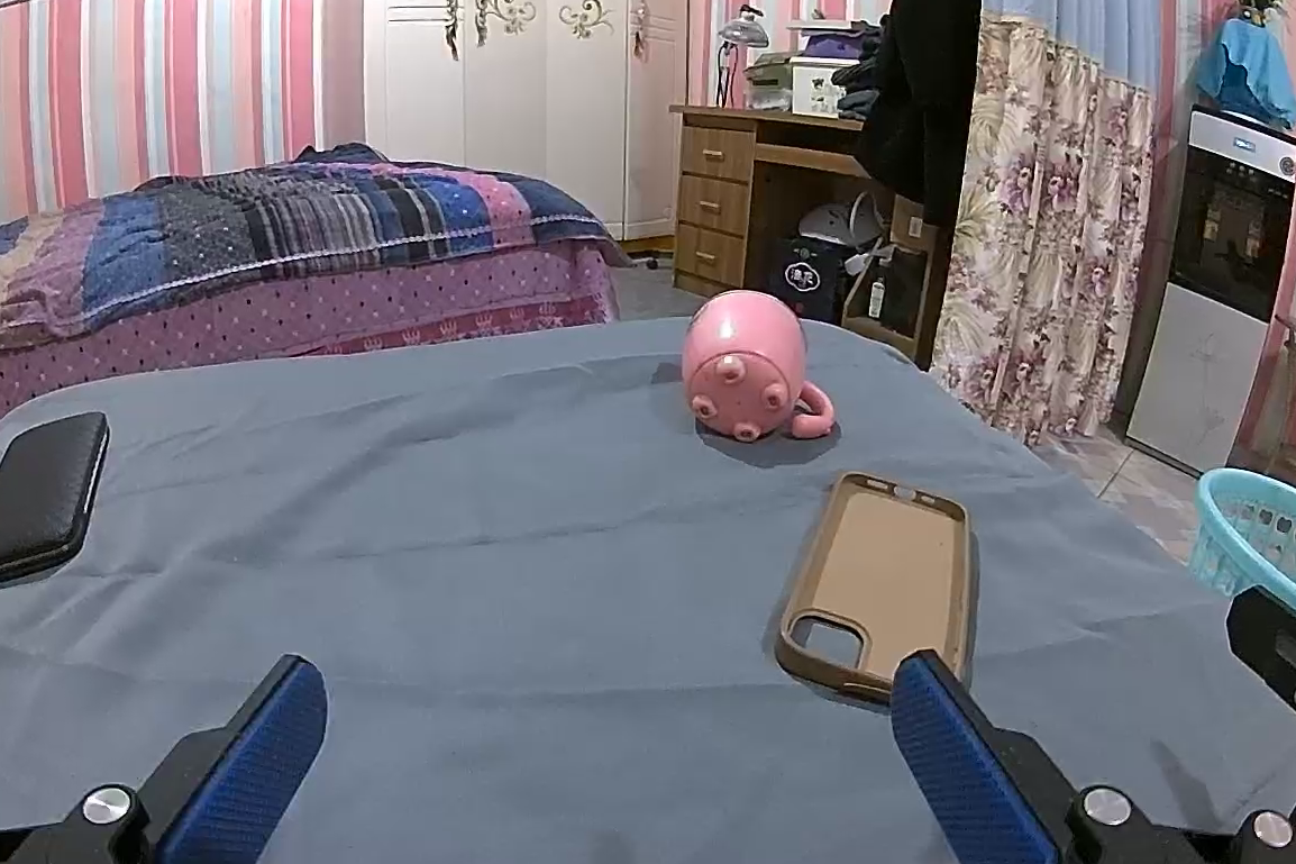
1. After exchanging the two side halves of this picture, would the right half contain the part of the black case at (x=35, y=498)?
Yes
2. Swinging the camera to the left, is the brown phone case at (x=881, y=585) lost from view later or earlier than the middle of the current shot?
Earlier
3. Of right or left, which half of the picture contains the part of the black case at (x=35, y=498)?
Left
4. If this photo were flipped top to bottom, which half would the brown phone case at (x=881, y=585) appear in, left or right?
Right
